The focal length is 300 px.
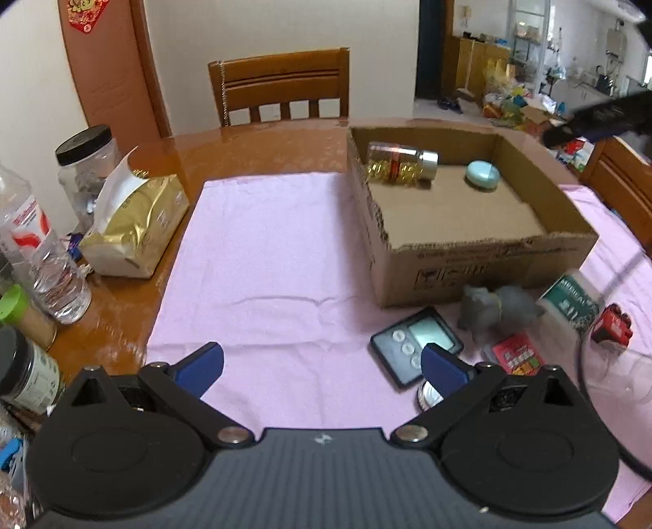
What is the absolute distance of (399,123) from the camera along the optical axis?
0.572 m

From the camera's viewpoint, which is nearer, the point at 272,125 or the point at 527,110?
the point at 272,125

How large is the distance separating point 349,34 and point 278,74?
1283mm

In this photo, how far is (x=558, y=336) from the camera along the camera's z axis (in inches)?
8.26

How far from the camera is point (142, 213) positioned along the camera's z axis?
0.975ft

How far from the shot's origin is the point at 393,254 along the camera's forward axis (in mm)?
216

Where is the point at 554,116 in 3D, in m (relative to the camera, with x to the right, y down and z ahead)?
(2.504, -1.704, 2.218)

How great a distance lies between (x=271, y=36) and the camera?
146.5cm

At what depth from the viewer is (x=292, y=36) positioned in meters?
1.480

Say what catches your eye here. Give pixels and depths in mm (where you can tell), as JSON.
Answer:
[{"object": "pink cloth", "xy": [265, 261], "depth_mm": 316}, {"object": "red toy", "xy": [611, 326]}, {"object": "small round tin", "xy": [428, 397]}, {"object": "black digital timer", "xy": [416, 340], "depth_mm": 241}, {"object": "red card packet", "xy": [518, 358], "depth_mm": 219}, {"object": "green-and-white box", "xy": [571, 303], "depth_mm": 214}]

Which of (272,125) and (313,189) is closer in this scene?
(313,189)

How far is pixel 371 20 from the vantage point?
1408mm

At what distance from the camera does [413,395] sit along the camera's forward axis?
218 millimetres

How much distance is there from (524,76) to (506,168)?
13.432ft

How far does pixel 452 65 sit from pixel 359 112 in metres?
2.104

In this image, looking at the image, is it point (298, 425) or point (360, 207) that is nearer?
point (298, 425)

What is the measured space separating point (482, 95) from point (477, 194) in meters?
3.821

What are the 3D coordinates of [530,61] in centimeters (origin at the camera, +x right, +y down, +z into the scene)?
(265.9, -271.2, 244.6)
